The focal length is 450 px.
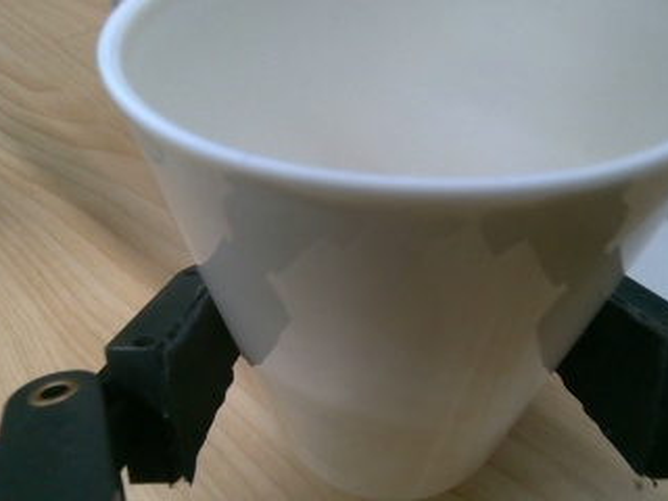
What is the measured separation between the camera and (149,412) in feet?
0.21

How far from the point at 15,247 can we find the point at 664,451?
0.24 meters

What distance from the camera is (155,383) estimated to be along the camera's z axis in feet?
0.21

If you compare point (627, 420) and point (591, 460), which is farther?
point (591, 460)

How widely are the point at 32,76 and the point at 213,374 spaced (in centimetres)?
31.7

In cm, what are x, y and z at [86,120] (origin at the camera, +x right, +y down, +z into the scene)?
(-14.4, -7.6, 26.8)

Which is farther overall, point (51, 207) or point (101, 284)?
point (51, 207)

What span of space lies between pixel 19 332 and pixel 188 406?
14.3 cm

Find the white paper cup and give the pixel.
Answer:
(412,314)

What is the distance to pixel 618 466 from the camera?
0.465 ft

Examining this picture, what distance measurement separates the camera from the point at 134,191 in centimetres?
22.7

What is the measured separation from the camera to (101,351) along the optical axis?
17.0 centimetres

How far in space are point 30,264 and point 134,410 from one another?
167mm

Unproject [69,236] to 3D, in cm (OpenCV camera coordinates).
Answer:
(-11.9, -0.6, 20.7)

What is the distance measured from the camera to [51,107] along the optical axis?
10.93 inches

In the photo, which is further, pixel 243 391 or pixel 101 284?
pixel 101 284

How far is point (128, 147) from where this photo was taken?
0.25 m

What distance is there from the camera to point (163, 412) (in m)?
0.07
